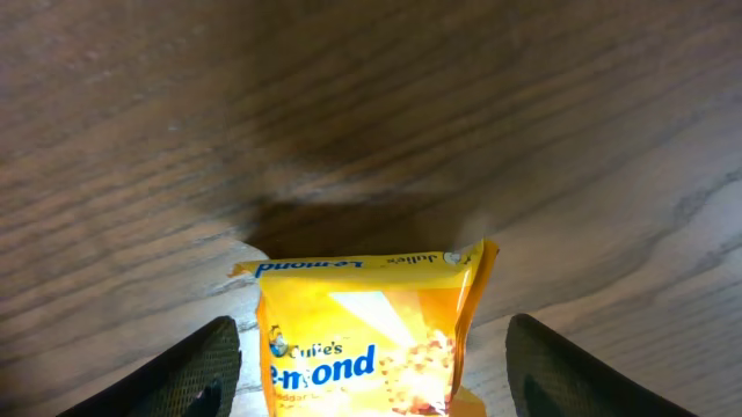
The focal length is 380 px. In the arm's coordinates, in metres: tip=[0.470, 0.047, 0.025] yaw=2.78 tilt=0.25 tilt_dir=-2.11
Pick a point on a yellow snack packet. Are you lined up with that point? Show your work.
Yellow snack packet: pixel (365, 336)
Where the gripper would land: (365, 328)
Error right in the picture ~ 0.000 m
Error up in the picture ~ -0.003 m
Picture right, in the arm's axes = (cos(yaw), sin(yaw)) = (cos(2.78), sin(2.78)) = (-0.935, 0.354)
Picture up, in the arm's axes = (-sin(yaw), cos(yaw)) = (-0.354, -0.935)
Move = error right * picture right + error up * picture up = 0.000 * (-0.935, 0.354) + (-0.003) * (-0.354, -0.935) = (0.001, 0.003) m
Goal = tip + move = (0.470, 0.047) + (0.001, 0.003) = (0.471, 0.050) m
Length of the move = sqrt(0.001**2 + 0.003**2) = 0.003 m
Lined up (within 0.02 m)? 0.003 < 0.02, so yes
